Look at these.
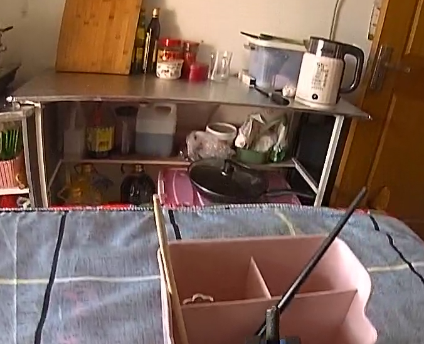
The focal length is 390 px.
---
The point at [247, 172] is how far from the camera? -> Close to 1.45 meters.
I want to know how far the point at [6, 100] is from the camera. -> Depth: 1.15 meters.
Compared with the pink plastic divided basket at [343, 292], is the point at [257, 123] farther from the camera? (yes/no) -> Yes
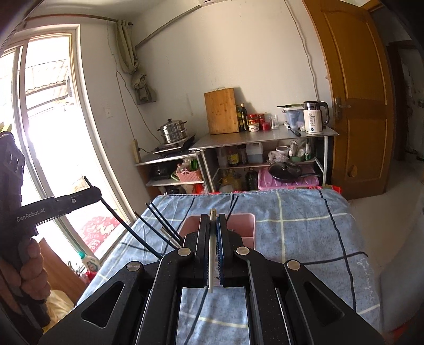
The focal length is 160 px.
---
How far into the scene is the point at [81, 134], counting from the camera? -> It's roughly 1.15 meters from the lens.
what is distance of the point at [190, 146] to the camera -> Roughly 1.49 meters from the viewpoint.
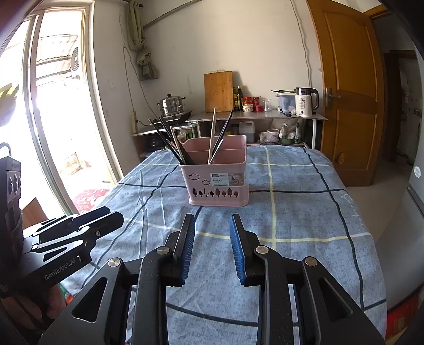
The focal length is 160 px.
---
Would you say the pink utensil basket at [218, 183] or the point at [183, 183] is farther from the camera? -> The point at [183, 183], by depth.
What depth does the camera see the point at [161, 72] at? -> It's roughly 1.58 meters from the lens.
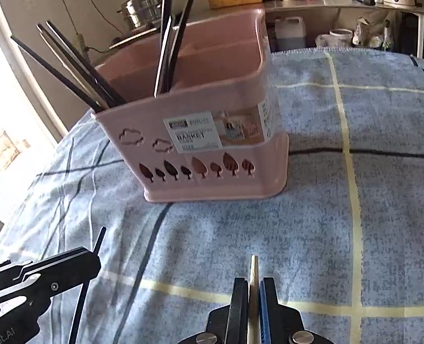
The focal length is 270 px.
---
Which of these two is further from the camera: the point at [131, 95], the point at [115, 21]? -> The point at [115, 21] is further.
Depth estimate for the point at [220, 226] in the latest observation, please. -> Around 0.22 meters.
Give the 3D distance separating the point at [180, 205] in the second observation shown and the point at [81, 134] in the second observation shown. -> ~1.33 meters
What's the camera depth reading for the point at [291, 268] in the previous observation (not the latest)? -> Its depth is about 0.07 meters.
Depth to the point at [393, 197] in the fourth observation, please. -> 0.18 meters or so.
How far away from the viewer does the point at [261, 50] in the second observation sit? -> I'd estimate 1.14 meters.
